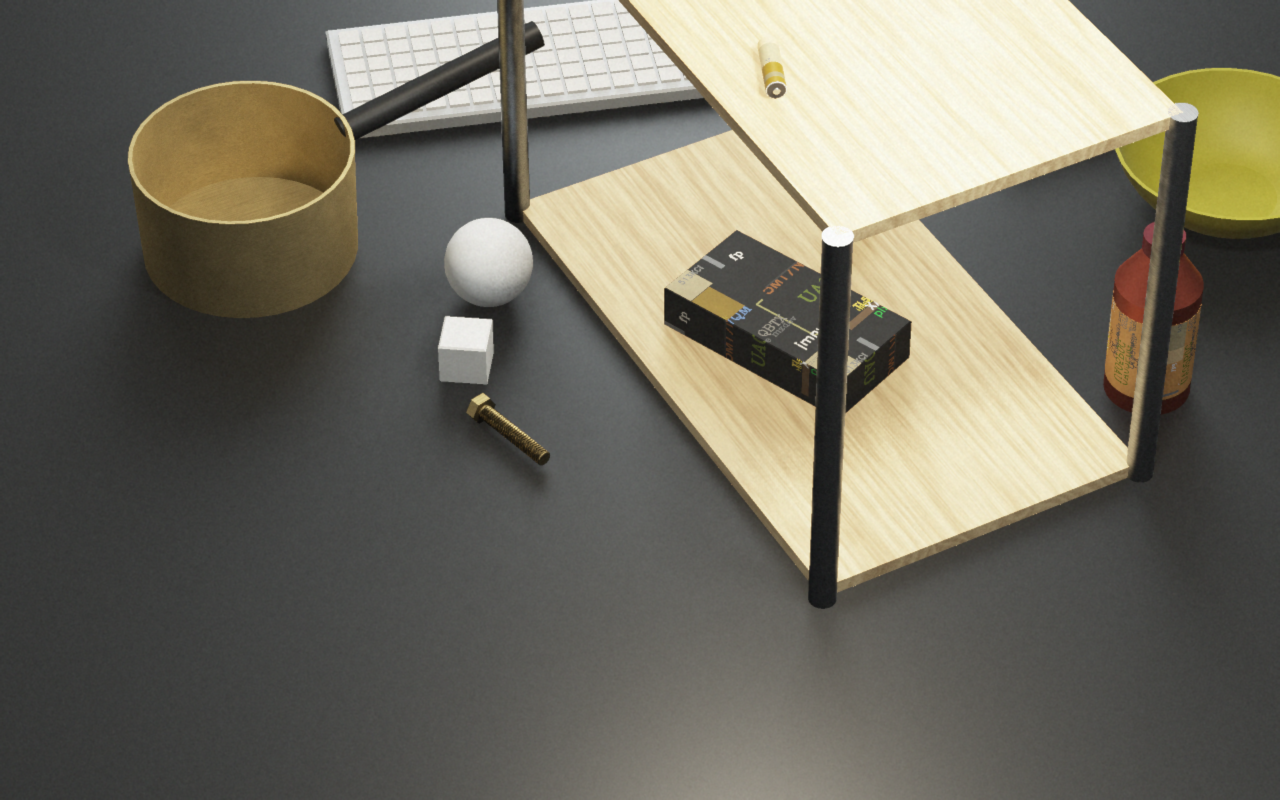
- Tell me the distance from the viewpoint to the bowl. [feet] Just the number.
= 9.6
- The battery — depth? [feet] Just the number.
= 8.1
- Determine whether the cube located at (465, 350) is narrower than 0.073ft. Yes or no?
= no
